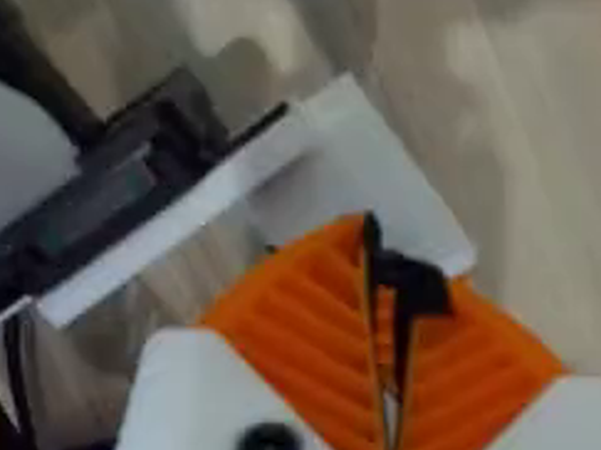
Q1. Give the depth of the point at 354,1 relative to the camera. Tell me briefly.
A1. Its depth is about 14.5 inches.

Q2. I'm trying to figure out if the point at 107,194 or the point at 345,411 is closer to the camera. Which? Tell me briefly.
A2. The point at 345,411, by the look of it.

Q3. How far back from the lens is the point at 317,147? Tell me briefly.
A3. 8.0 inches, roughly.

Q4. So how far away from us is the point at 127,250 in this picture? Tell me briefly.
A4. It's about 7.9 inches away.

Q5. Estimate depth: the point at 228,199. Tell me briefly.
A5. Depth: 7.8 inches.

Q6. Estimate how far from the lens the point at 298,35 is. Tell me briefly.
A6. Roughly 14.7 inches.

